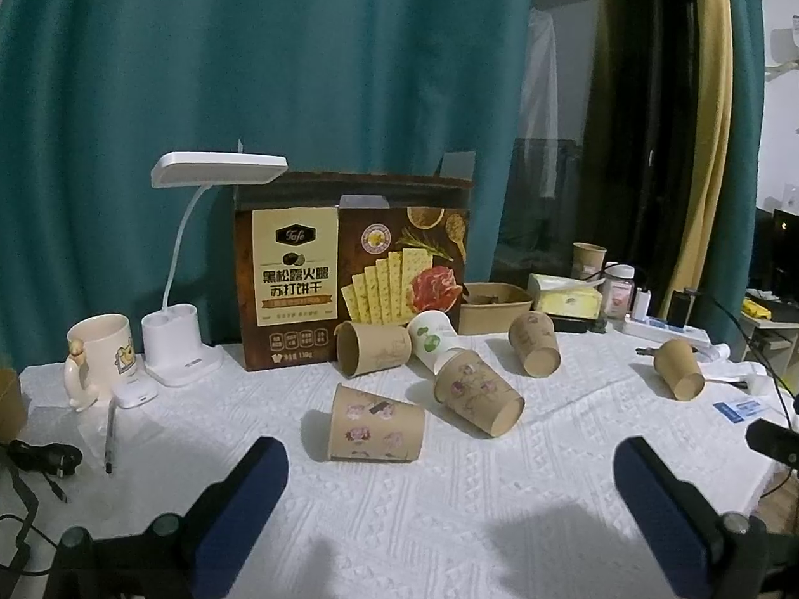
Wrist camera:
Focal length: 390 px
One person says the white desk lamp is left of the printed brown cup at 469,385 in the camera view; another says right. Which word did the mistaken person use: right or left?
right
Would pushing the white desk lamp to the left, as seen from the camera, move it toward the sticker-printed cup at 377,428?
no
